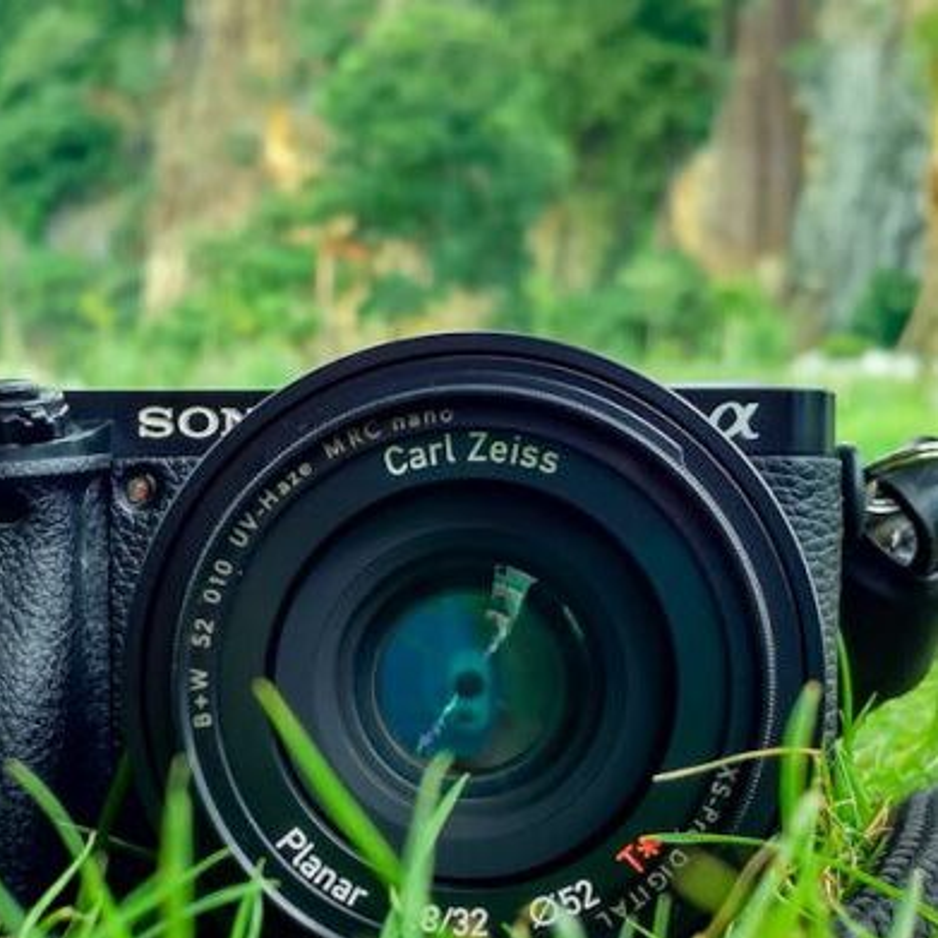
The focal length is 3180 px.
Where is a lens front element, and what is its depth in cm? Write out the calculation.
Pixel: (478, 672)
Opposite edges: (377, 706), (581, 636)
Size in the image = √((581 − 377)² + (706 − 636)²) = 216 px
Real size ≈ 2.3 cm
Depth = focal length × real size ÷ size in the image = 3180 × 2.3 ÷ 216 = 33.9 cm
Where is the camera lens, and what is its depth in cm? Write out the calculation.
Pixel: (473, 634)
Opposite edges: (128, 639), (819, 634)
Size in the image = √((819 − 128)² + (639 − 634)²) = 691 px
Real size ≈ 7.1 cm
Depth = focal length × real size ÷ size in the image = 3180 × 7.1 ÷ 691 = 32.7 cm
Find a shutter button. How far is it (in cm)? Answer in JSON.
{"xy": [3, 413], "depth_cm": 33.8}
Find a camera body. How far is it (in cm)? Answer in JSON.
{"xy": [145, 490], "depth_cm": 34.9}
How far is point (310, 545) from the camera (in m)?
0.33
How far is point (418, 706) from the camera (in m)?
0.34
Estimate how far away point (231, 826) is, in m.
0.33
